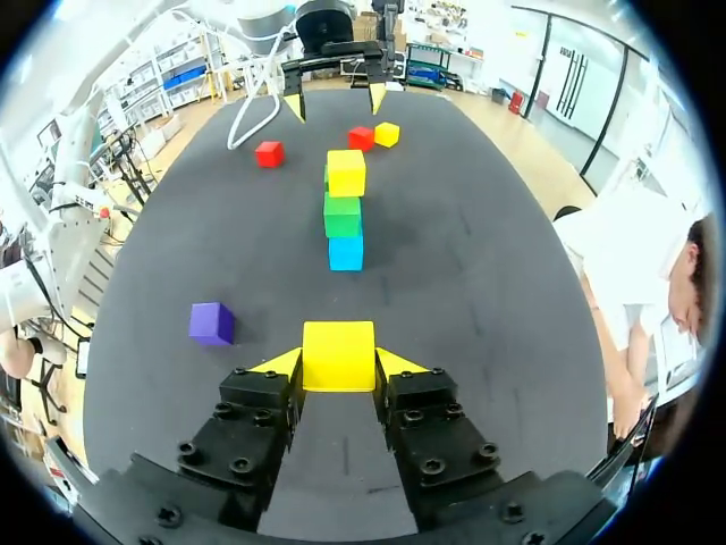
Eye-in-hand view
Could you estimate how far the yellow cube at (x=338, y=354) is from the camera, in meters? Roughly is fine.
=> 0.09
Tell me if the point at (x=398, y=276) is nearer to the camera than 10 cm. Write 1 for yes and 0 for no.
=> 0
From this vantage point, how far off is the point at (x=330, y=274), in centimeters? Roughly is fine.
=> 23
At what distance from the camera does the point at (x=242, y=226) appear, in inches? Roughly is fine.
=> 10
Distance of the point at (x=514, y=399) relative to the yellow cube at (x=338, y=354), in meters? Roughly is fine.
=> 0.19
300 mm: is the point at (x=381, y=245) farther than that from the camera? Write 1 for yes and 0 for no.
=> 0
